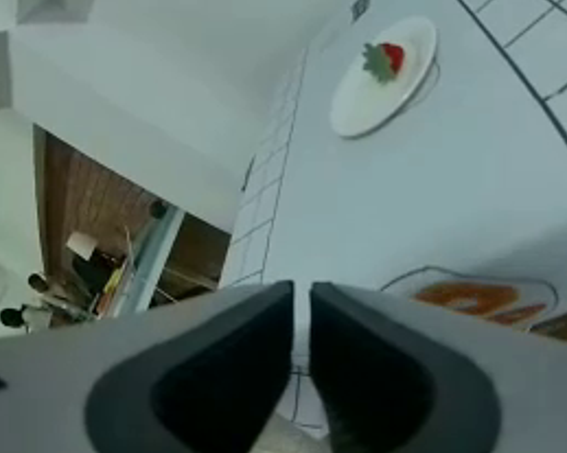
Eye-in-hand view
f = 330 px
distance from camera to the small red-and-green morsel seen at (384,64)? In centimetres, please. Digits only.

28.3

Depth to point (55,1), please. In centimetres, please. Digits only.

72.9

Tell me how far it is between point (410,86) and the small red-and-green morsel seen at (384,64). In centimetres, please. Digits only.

4.7

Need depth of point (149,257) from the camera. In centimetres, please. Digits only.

130.9

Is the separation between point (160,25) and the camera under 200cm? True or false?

True

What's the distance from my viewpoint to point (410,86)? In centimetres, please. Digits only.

25.6

